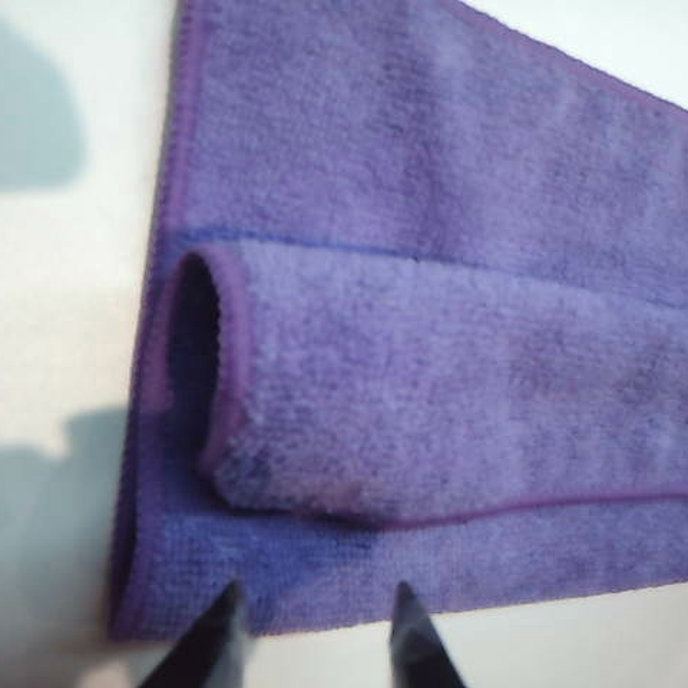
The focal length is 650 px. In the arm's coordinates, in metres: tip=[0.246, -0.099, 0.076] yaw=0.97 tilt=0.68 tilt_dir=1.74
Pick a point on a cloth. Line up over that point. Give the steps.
Cloth: at (486, 357)
Spot straight below the gripper: (225, 515)
Error right in the picture ≈ 0.053 m
Error up in the picture ≈ 0.033 m
Picture right, in the arm's axes = (cos(yaw), sin(yaw)) = (cos(0.97), sin(0.97)) = (0.565, 0.825)
Picture up, in the arm's axes = (-sin(yaw), cos(yaw)) = (-0.825, 0.565)
Move = error right × picture right + error up × picture up = 0.053 × (0.565, 0.825) + 0.033 × (-0.825, 0.565) = (0.003, 0.062) m
Target = tip + move = (0.246, -0.099) + (0.003, 0.062) = (0.249, -0.037) m
Distance to move = √(0.003² + 0.062²) = 0.062 m
Already lined up (within 0.02 m)? 0.062 ≥ 0.02, so no
